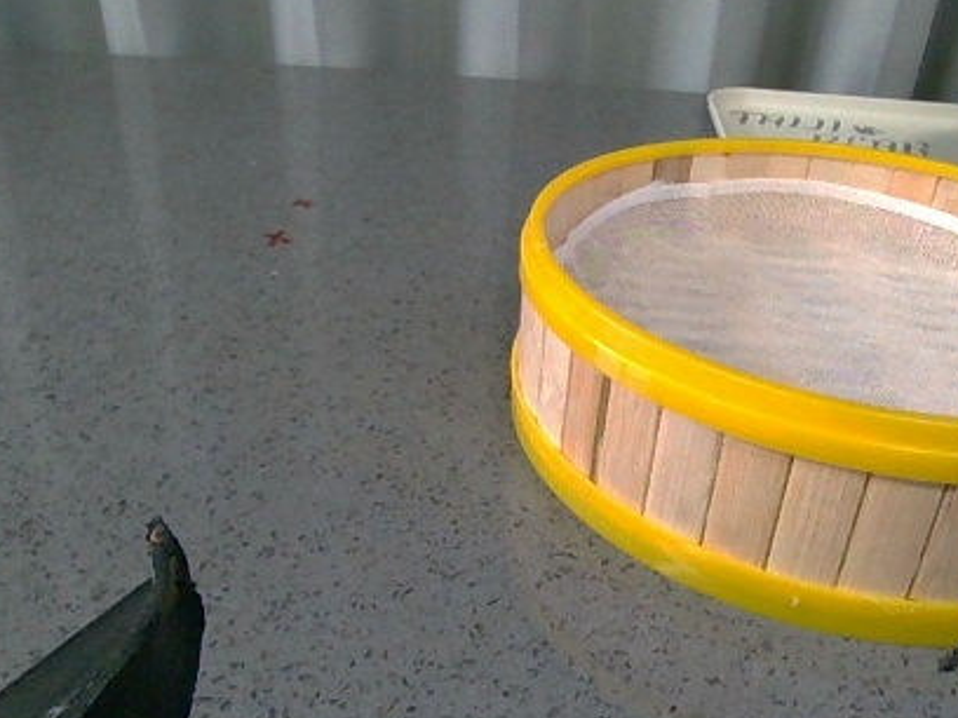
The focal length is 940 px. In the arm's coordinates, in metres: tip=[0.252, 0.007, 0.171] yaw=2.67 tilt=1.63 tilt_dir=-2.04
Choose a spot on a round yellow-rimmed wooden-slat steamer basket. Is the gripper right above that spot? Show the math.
Round yellow-rimmed wooden-slat steamer basket: at (815, 510)
Going straight down, the gripper lands: below the image
Error right in the image ≈ 0.069 m
Error up in the image ≈ 0.111 m
Image right, in the arm's axes = (cos(yaw), sin(yaw)) = (cos(2.67), sin(2.67)) = (-0.891, 0.454)
Image up, in the arm's axes = (-sin(yaw), cos(yaw)) = (-0.454, -0.891)
Move = error right * image right + error up * image up = 0.069 * (-0.891, 0.454) + 0.111 * (-0.454, -0.891) = (-0.112, -0.068) m
Target = tip + move = (0.252, 0.007) + (-0.112, -0.068) = (0.140, -0.061) m
Distance to move = sqrt((-0.112)^2 + (-0.068)^2) = 0.131 m
Lined up (within 0.02 m)? 0.131 >= 0.02, so no
